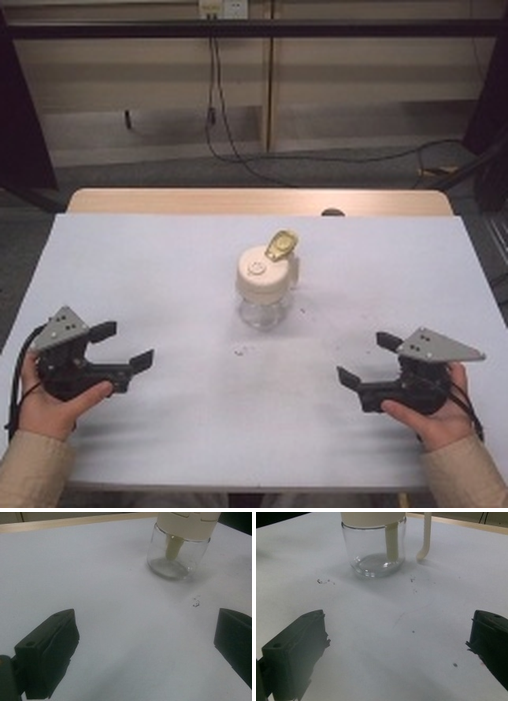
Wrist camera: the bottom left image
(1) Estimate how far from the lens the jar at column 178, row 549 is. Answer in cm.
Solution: About 23.5 cm
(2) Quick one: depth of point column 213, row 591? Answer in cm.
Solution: About 27.0 cm
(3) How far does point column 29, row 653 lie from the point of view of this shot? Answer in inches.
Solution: About 2.4 in
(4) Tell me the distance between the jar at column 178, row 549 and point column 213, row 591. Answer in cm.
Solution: About 9.4 cm
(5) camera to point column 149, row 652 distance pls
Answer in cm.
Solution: About 17.4 cm
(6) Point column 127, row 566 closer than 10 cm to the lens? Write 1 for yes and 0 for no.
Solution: 0
